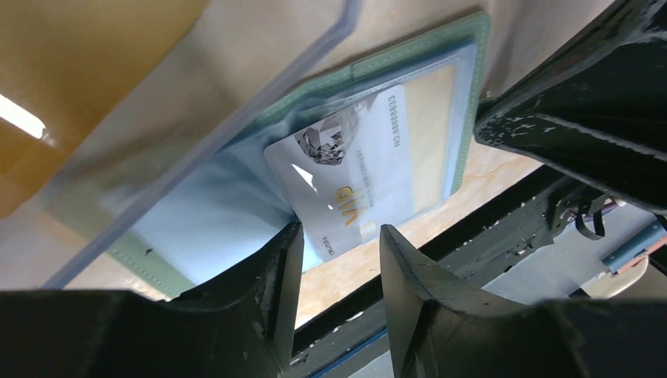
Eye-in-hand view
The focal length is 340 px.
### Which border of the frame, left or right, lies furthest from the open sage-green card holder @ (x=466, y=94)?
left

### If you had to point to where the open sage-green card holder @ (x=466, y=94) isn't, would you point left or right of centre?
left

